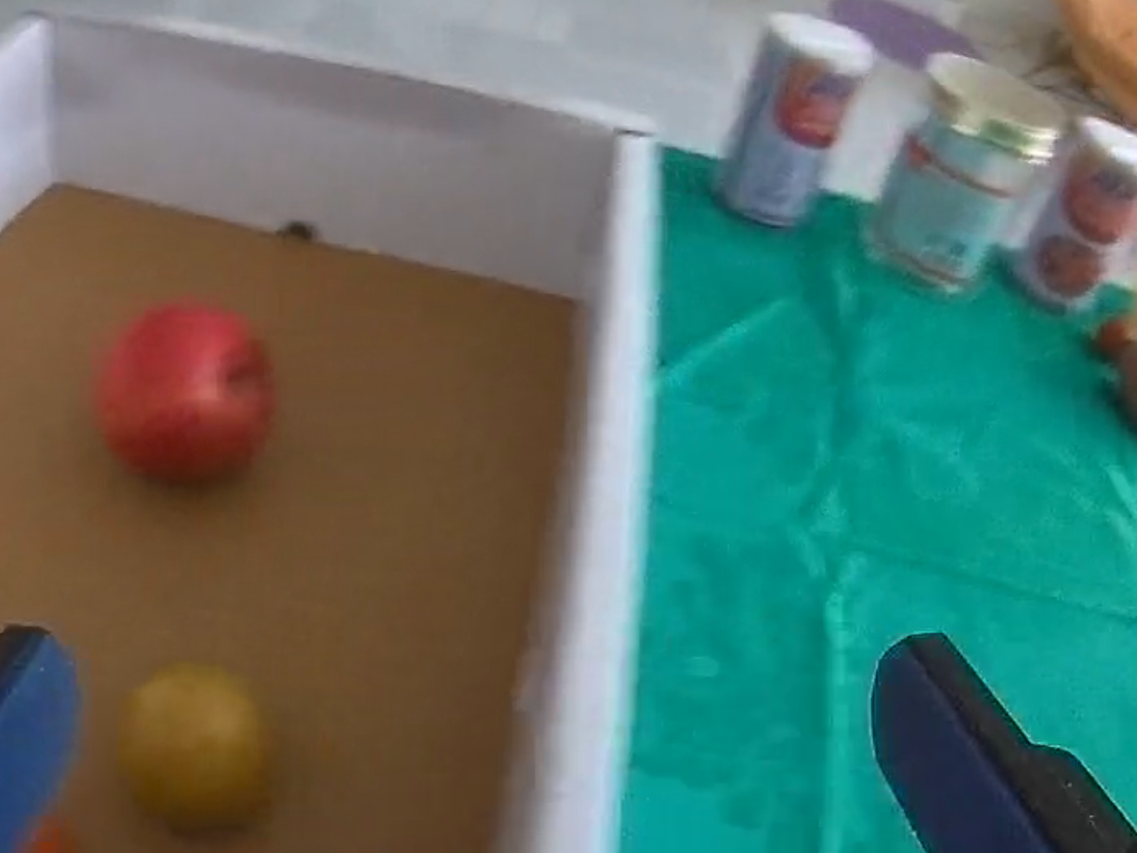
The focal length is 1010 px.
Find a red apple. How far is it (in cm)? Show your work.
Position in the image: (185, 390)
Edge pixels: (185, 304), (185, 486)
Span in pixels = 486 - 304 = 182 px
Real span ≈ 6.6 cm
Depth = focal length * real span / span in pixels = 1010 * 6.6 / 182 = 36.6 cm
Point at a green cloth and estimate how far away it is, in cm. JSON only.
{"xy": [973, 581], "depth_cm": 40.0}
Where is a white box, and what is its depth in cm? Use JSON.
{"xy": [614, 418], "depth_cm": 29.7}
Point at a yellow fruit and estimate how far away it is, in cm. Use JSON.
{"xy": [193, 744], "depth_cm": 25.5}
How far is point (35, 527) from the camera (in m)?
0.342
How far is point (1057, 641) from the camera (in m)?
0.378
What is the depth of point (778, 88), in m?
0.538
